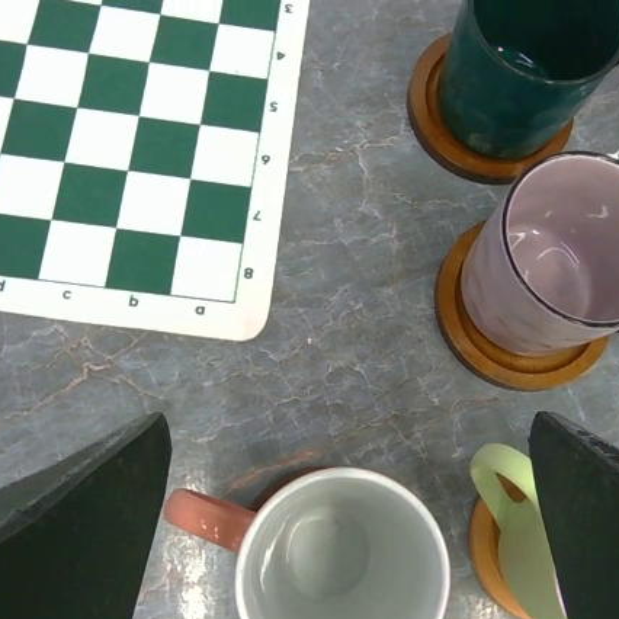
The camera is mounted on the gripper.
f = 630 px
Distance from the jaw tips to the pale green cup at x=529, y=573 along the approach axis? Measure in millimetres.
18 mm
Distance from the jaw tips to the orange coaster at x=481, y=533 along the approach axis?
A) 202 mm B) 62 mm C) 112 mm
B
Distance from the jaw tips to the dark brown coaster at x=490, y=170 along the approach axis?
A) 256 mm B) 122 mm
A
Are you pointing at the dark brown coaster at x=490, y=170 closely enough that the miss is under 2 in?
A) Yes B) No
B
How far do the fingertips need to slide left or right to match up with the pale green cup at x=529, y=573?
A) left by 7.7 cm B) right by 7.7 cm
B
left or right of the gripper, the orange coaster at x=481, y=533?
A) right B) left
A
